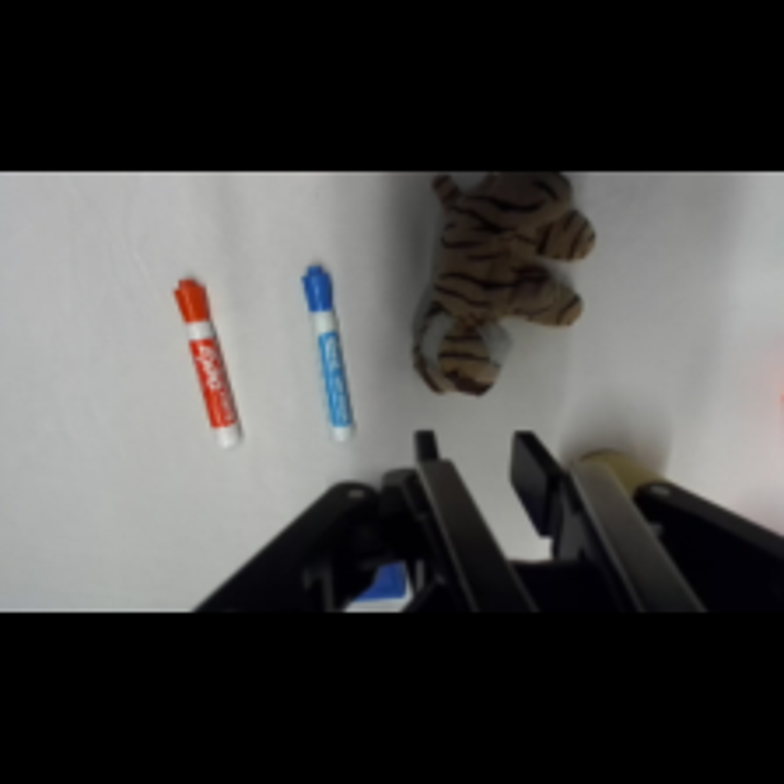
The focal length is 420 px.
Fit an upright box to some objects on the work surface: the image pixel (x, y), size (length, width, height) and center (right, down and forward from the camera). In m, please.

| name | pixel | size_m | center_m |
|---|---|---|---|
| tiger plush toy | [488, 271] | [0.127, 0.101, 0.058] | [0.070, -0.061, 0.263] |

